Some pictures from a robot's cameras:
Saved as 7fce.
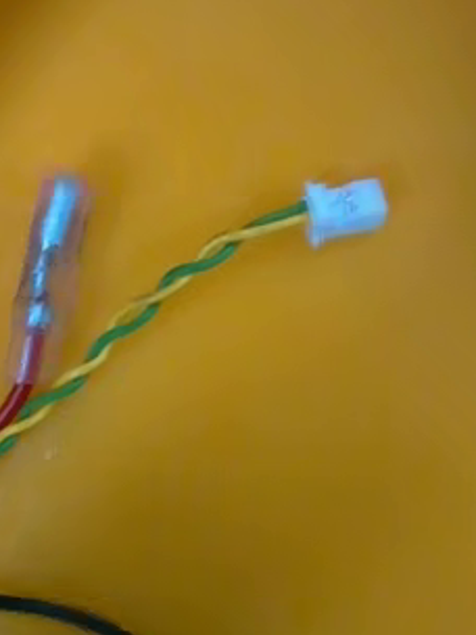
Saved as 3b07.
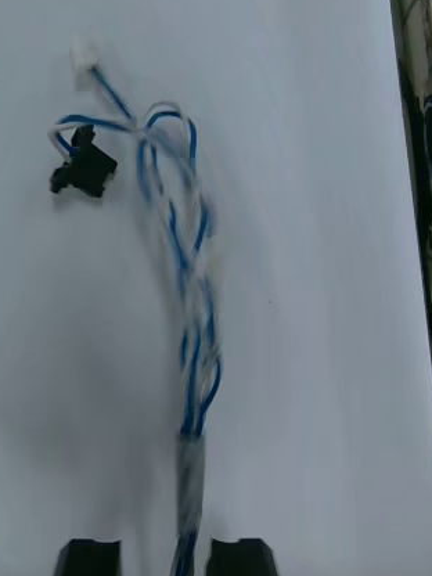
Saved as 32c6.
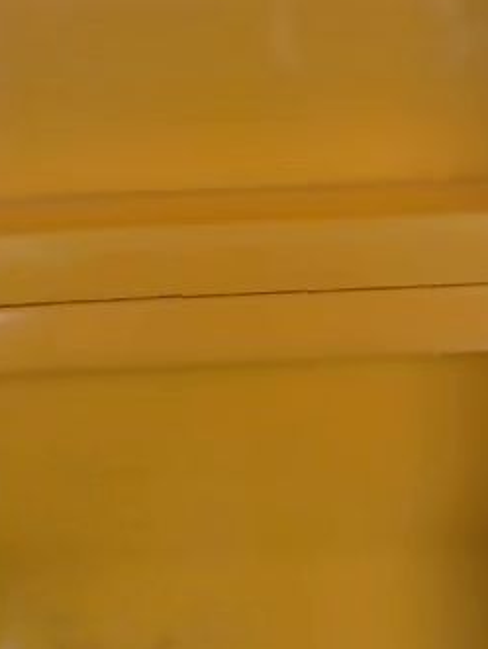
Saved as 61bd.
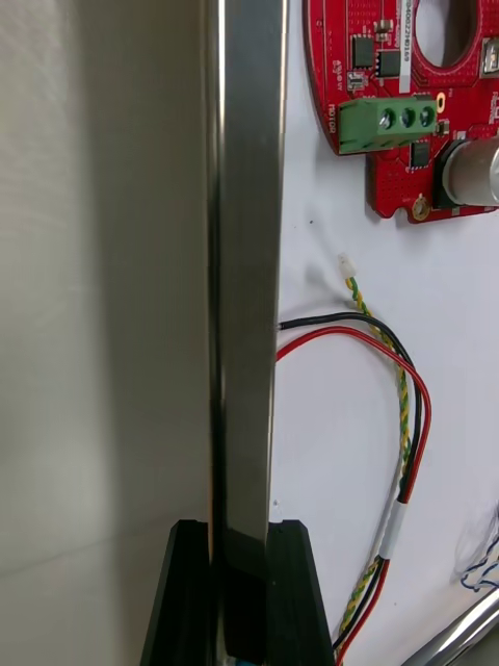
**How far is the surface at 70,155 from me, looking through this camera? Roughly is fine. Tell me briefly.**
Depth: 9cm.

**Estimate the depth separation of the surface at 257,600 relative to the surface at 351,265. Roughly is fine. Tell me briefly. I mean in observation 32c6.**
I'd say 9cm.

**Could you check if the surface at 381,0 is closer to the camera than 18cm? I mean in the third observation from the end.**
Yes

